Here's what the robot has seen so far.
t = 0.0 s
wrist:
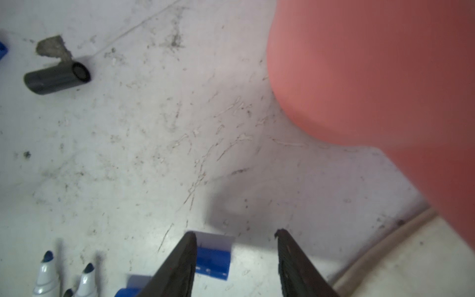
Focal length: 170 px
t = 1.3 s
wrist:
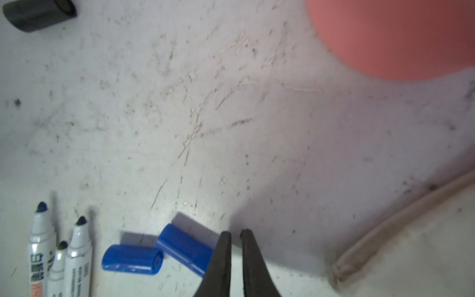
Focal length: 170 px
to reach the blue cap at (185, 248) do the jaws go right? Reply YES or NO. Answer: NO.
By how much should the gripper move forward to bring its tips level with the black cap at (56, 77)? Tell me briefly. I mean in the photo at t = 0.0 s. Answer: 0.051 m more.
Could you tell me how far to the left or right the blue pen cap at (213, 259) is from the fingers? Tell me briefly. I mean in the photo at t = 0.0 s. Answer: Just about 0.012 m to the left.
